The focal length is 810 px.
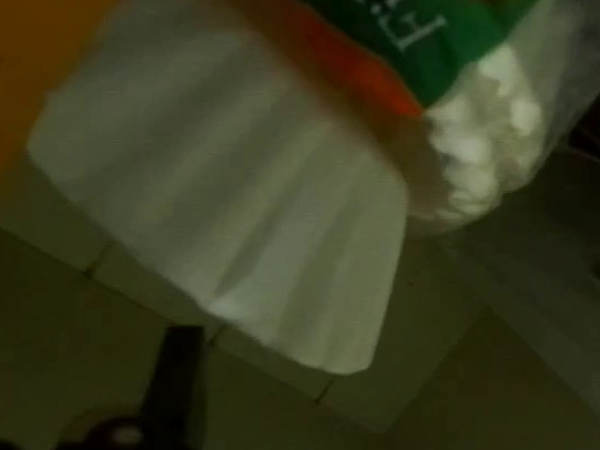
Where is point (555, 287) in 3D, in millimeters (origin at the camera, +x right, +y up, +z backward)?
(112, -28, -362)

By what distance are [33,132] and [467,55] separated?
0.081m

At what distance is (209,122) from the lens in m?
0.151

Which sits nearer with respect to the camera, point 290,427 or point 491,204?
point 491,204

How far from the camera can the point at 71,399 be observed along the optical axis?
28.7 cm

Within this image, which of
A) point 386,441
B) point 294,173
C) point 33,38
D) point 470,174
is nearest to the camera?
point 33,38

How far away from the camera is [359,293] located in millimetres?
173

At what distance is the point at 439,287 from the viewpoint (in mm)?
486

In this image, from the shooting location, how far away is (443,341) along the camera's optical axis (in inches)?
19.78

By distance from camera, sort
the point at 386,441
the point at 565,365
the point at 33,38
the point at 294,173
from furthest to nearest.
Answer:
the point at 386,441
the point at 565,365
the point at 294,173
the point at 33,38

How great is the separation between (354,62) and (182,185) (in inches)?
1.56

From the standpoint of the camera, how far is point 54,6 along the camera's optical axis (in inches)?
5.32

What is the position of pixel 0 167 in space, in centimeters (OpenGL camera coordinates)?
(-5.2, 1.0, -14.0)

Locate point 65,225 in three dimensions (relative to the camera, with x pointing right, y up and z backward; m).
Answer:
(-0.114, 0.000, -0.394)

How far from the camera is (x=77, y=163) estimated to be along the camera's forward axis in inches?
5.63

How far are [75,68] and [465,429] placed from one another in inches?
14.76

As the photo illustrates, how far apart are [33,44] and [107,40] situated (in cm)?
1.5

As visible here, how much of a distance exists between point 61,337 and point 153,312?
0.336ft

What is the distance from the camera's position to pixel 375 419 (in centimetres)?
50.5

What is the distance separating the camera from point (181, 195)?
5.82 inches

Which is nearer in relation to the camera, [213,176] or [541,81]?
[213,176]

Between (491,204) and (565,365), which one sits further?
(565,365)

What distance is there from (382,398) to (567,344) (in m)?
0.166
